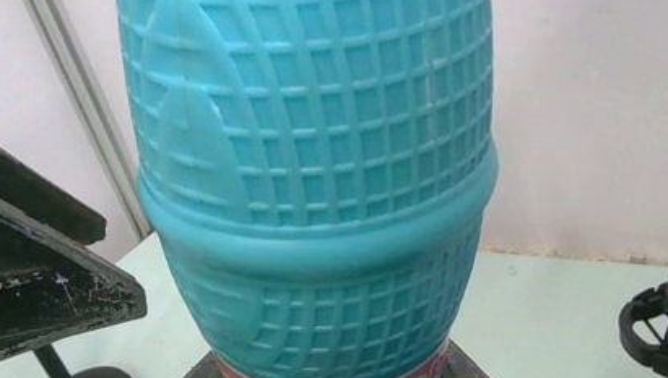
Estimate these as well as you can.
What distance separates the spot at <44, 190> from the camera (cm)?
30.9
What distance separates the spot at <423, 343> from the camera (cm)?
8.5
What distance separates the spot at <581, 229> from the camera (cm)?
68.1
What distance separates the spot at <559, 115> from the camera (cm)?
63.5
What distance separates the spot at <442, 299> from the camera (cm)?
8.3
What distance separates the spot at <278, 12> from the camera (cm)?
6.2
